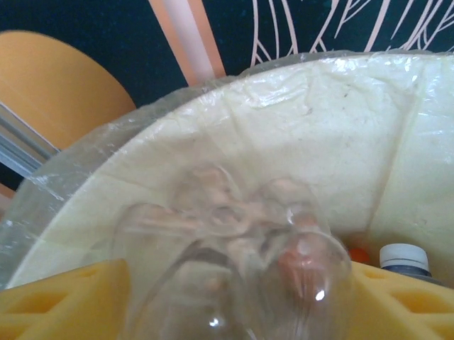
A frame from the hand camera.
Q1. If the gripper's lateral error is its position minus the liner at (x=340, y=127)'s, with rightward positive in the camera view, is that error positive or negative?
1. positive
2. negative
A1. 2. negative

Q2. Which way, left or right, would I slide the gripper in a photo edit to move it away from the white cap at (x=403, y=256)?
1. left
2. right
A2. 1. left

